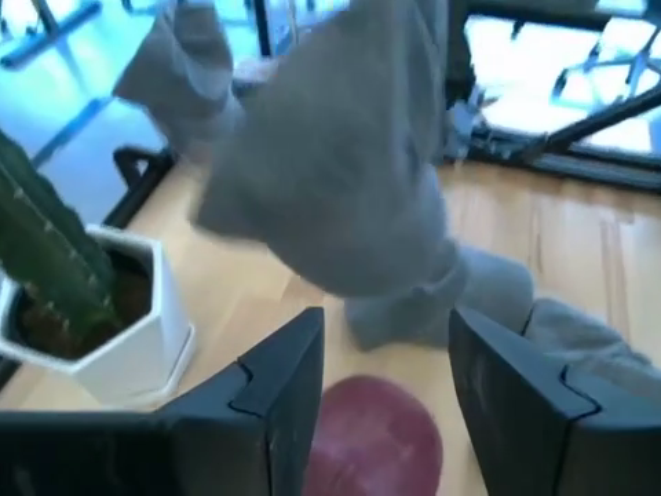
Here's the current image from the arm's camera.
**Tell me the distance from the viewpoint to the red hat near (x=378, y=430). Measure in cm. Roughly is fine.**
40 centimetres.

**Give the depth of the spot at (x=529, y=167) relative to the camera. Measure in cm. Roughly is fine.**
65 centimetres.

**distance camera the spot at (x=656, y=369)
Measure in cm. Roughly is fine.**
38 centimetres.

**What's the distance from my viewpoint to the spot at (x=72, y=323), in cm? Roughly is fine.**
36 centimetres.

